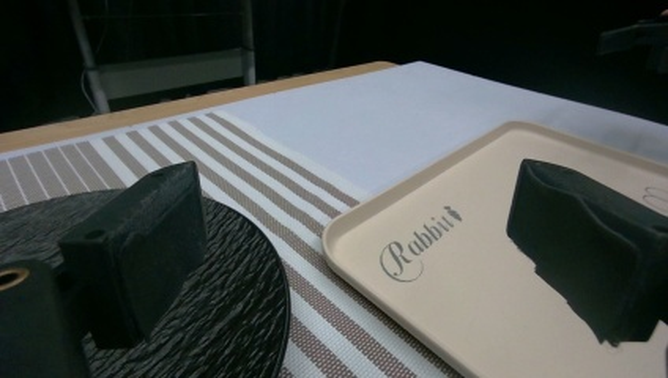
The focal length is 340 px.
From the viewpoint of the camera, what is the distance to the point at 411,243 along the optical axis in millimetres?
251

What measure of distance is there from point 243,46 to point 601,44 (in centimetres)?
192.6

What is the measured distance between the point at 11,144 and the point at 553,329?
47.7 cm

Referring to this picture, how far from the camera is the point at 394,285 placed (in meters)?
0.216

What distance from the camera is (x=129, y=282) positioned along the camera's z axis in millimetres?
60

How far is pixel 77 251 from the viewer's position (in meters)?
0.056

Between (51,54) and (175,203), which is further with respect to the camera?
(51,54)

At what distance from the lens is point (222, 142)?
362 millimetres

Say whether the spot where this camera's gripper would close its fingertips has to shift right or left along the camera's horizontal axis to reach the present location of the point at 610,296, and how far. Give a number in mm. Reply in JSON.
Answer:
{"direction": "right", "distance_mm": 48}

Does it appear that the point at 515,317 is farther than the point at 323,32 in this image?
No

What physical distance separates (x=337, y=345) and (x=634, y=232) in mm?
153

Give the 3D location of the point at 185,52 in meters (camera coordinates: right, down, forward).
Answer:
(-0.792, -0.726, 1.808)

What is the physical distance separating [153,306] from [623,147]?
584 mm

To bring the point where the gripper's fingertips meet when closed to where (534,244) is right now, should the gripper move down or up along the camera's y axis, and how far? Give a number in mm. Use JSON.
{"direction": "down", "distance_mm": 18}

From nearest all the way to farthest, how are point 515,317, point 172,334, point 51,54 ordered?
1. point 172,334
2. point 515,317
3. point 51,54

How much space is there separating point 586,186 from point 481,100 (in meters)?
0.564

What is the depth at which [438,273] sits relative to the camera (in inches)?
9.02

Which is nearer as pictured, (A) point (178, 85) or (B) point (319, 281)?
(B) point (319, 281)

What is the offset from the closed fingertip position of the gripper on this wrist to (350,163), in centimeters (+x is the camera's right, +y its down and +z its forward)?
(1.2, -2.2, 24.4)

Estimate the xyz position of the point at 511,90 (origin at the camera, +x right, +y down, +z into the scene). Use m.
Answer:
(0.339, -0.189, 0.651)

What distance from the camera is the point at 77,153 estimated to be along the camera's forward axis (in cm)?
31.5

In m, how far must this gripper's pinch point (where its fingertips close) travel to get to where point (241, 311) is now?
0.109

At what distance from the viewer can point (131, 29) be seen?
5.163 feet

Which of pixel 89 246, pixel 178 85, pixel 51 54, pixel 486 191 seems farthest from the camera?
pixel 178 85

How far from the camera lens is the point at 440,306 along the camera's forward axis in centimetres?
20.6

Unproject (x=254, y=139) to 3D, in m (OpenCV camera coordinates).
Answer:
(-0.087, -0.055, 0.374)

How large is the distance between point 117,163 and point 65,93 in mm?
1484
